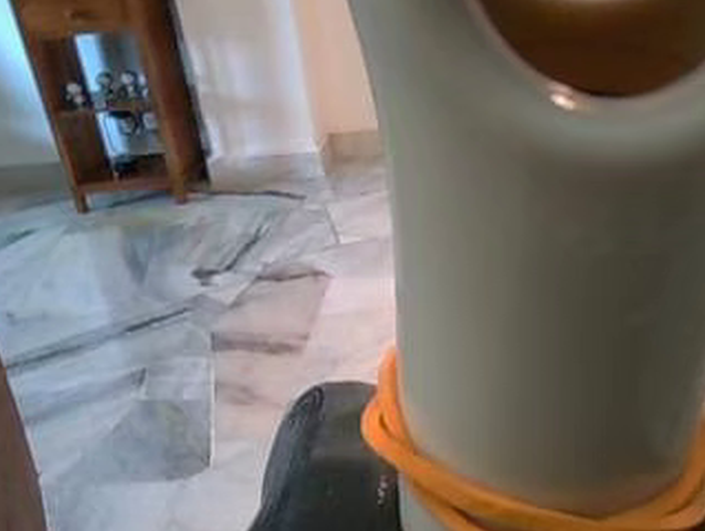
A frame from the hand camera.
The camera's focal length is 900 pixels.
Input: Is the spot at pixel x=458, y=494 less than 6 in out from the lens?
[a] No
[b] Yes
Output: b
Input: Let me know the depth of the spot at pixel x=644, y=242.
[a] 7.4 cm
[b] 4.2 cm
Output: a
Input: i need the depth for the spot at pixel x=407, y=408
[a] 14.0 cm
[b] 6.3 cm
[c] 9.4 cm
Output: b
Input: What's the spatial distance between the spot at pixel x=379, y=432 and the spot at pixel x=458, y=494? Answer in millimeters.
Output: 8 mm
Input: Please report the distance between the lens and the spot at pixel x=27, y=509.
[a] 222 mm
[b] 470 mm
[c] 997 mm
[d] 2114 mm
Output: c
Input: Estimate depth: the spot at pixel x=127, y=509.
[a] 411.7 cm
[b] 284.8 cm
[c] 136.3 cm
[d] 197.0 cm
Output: c
